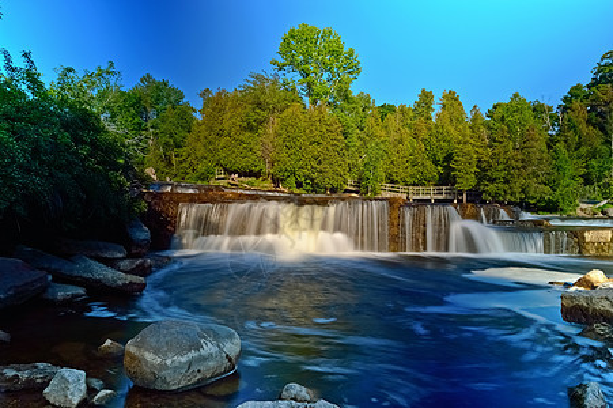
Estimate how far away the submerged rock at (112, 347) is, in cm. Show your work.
Edges: (97, 348), (124, 348)
Actual size: about 38.1 cm
Apparent size = 124 - 97 = 27 px
Focal length: about 410 px
Distance = focal length * actual size / apparent size = 410 * 38.1 / 27 = 578.6 cm
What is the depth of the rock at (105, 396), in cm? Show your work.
Edges: (93, 404), (112, 389)
Actual size: about 26.3 cm
Apparent size = sqrt((112 - 93)^2 + (404 - 389)^2) = 24 px
Distance = focal length * actual size / apparent size = 410 * 26.3 / 24 = 449.3 cm
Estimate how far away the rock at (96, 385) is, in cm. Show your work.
Edges: (86, 381), (104, 387)
Actual size: about 22.7 cm
Apparent size = sqrt((104 - 86)^2 + (387 - 381)^2) = 19 px
Distance = focal length * actual size / apparent size = 410 * 22.7 / 19 = 489.8 cm
